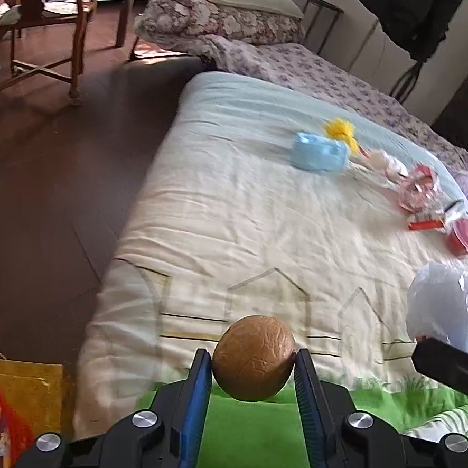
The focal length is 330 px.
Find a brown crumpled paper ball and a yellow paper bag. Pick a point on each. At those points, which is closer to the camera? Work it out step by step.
Brown crumpled paper ball: at (254, 357), depth ≈ 11.2 cm
Yellow paper bag: at (31, 388), depth ≈ 41.4 cm
Compare the depths: 11.2 < 41.4
Closer: brown crumpled paper ball
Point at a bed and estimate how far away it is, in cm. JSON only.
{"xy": [253, 245], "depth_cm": 25.1}
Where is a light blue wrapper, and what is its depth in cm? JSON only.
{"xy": [319, 151], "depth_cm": 32.5}
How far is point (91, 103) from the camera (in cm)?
114.0
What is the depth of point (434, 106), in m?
1.324
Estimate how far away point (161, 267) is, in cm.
21.5
